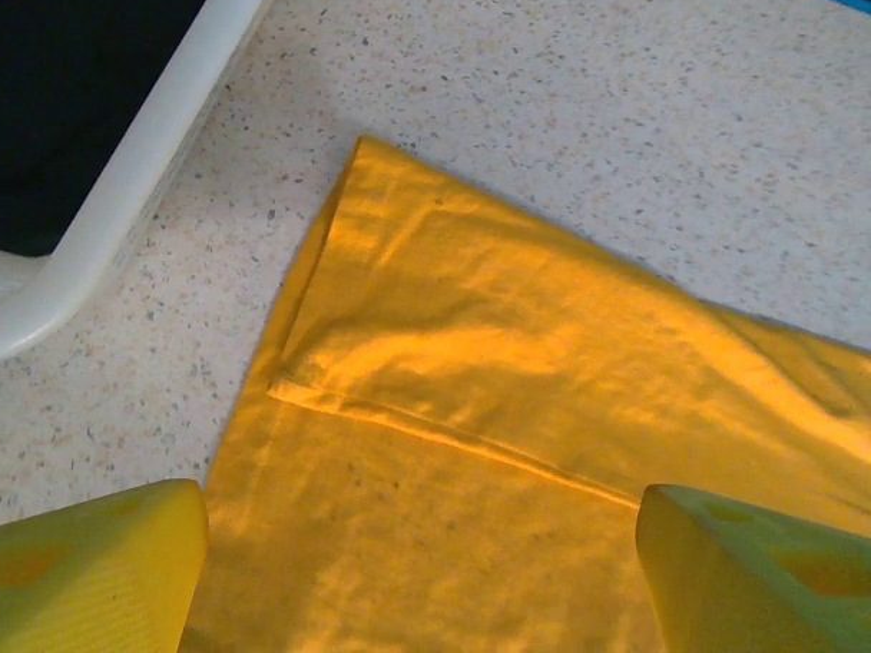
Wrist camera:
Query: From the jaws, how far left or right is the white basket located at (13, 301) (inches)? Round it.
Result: left by 4
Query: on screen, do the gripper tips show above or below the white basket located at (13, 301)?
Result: below
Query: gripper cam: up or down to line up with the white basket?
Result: up
